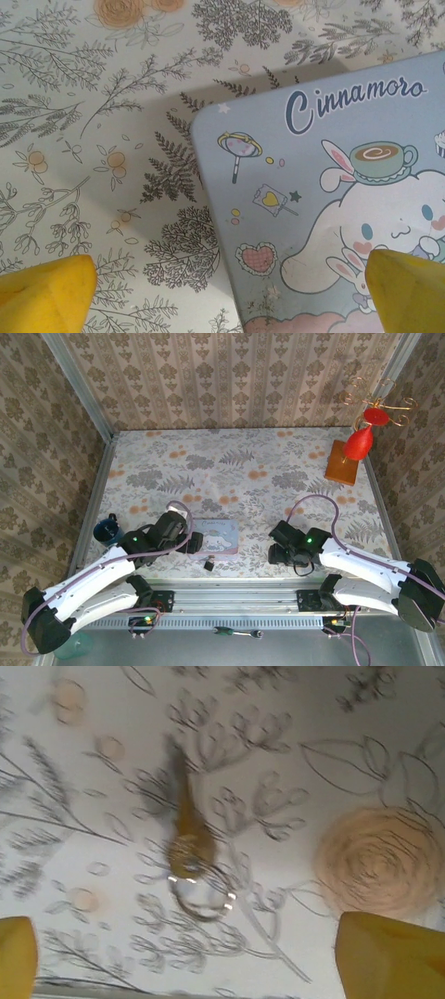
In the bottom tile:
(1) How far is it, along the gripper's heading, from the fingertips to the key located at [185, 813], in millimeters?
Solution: Approximately 45 mm.
